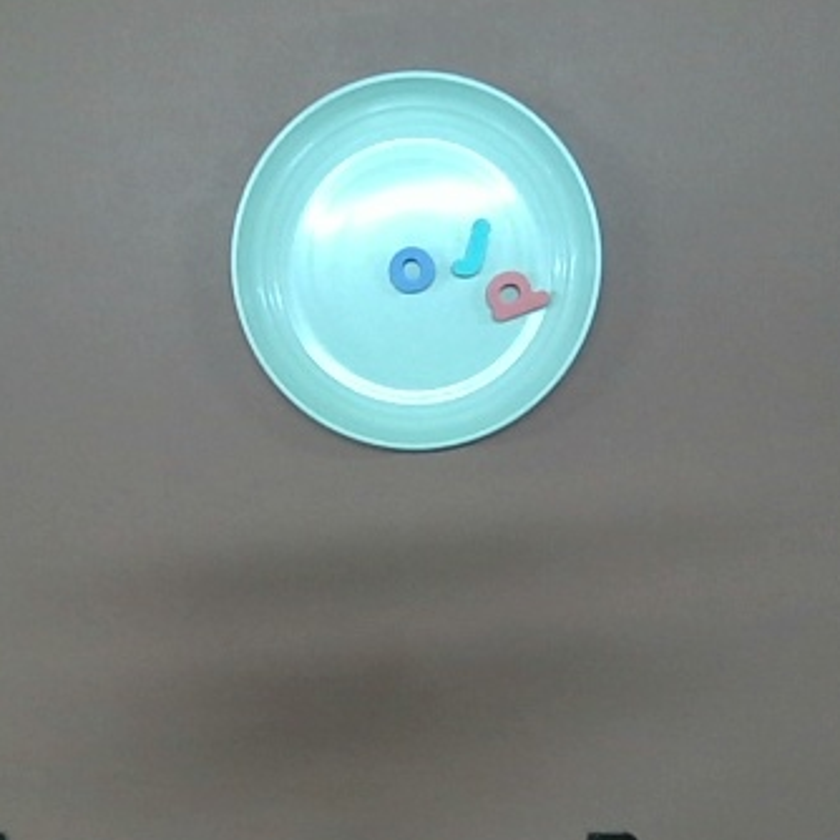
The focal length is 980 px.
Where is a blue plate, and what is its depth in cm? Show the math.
Position in the image: (418, 230)
Opposite edges: (416, 74), (416, 448)
Apparent span = 448 - 74 = 374 px
Real span: about 19.7 cm
Distance from the camera = focal length * real span / apparent span = 980 * 19.7 / 374 = 51.6 cm
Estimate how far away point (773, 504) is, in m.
0.561
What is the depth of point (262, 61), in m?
0.529
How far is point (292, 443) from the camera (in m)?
0.564
